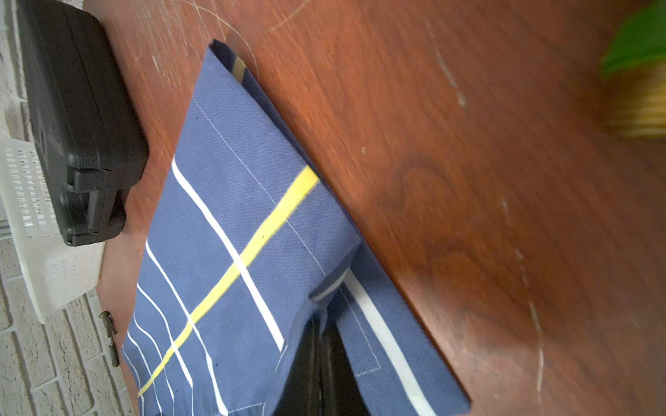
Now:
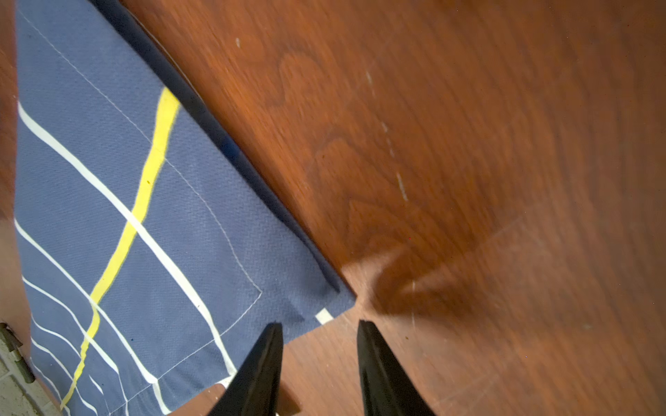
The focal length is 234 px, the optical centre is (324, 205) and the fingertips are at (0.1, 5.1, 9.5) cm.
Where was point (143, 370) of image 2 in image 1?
[218, 397]
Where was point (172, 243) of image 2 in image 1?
[271, 291]
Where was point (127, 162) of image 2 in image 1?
[247, 216]
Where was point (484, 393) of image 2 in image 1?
out of view
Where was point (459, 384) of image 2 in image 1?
out of view
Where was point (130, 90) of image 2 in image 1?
[270, 164]
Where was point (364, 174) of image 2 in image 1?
[487, 292]
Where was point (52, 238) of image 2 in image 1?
[167, 262]
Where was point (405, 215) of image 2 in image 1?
[536, 346]
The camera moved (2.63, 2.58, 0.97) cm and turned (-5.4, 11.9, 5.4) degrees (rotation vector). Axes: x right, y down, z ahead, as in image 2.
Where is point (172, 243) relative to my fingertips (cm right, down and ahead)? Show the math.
In image 1: (271, 291)
Lens distortion: small
With the camera's turn undone = (271, 291) rotated by (5.4, -11.9, -5.4) degrees = (227, 279)
Disparity in x = 227 - 172 = 55 px
Pixels from centre = 227 - 324 = -97 px
Depth = (focal length * move right - pixels from centre * move ahead) / disparity = (234 * 2.63 - (-97) * 0.97) / 55 = (615.42 - (-94.09)) / 55 = 709.51 / 55 = 12.9 cm
Right of the camera = (x - centre x) * depth / focal length = (172 - 324) * 12.9 / 234 = -8.4 cm
Down from the camera = (y - centre y) * depth / focal length = (243 - 205) * 12.9 / 234 = 2.1 cm
From the fingertips = (right, down, depth) - fingertips = (-8.4, 2.1, 12.9) - (0.1, 5.1, 9.5) = (-8.5, -3.0, 3.4) cm
If I closed now, would that point be between the fingertips? no
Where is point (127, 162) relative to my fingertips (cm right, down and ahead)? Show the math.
In image 1: (247, 216)
Lens distortion: small
With the camera's turn undone = (247, 216) rotated by (5.4, -11.9, -5.4) degrees = (189, 204)
Disparity in x = 189 - 127 = 62 px
Pixels from centre = 189 - 324 = -135 px
Depth = (focal length * move right - pixels from centre * move ahead) / disparity = (234 * 2.63 - (-135) * 0.97) / 62 = (615.42 - (-130.95)) / 62 = 746.37 / 62 = 12.0 cm
Right of the camera = (x - centre x) * depth / focal length = (127 - 324) * 12.0 / 234 = -10.1 cm
Down from the camera = (y - centre y) * depth / focal length = (162 - 205) * 12.0 / 234 = -2.2 cm
From the fingertips = (right, down, depth) - fingertips = (-10.1, -2.2, 12.0) - (0.1, 5.1, 9.5) = (-10.2, -7.3, 2.5) cm
If I closed now, would that point be between the fingertips? no
